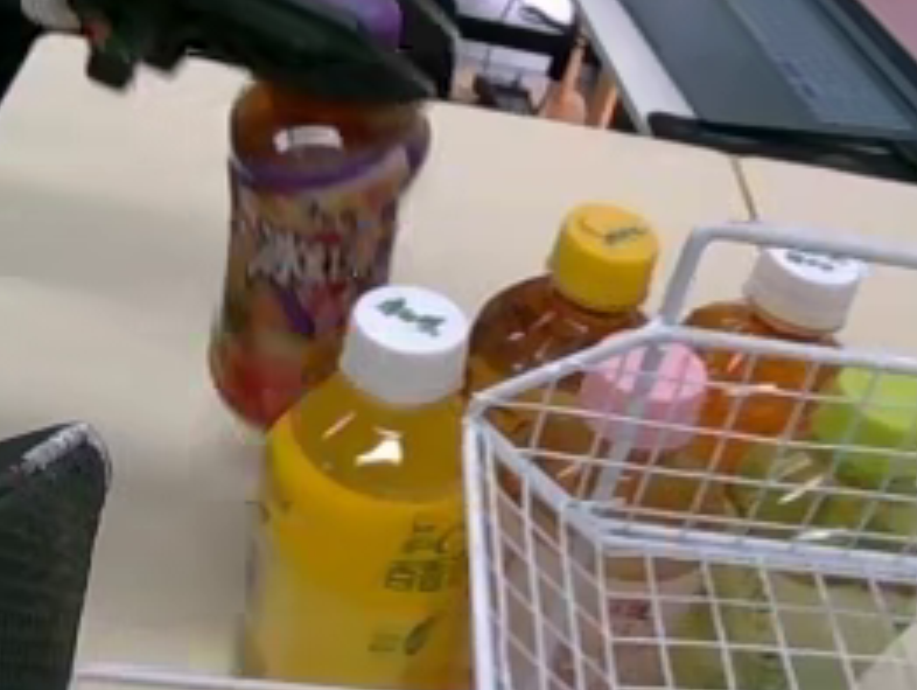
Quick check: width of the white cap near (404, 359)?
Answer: Roughly 2.8 centimetres.
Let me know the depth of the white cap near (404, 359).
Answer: Roughly 31.6 centimetres.
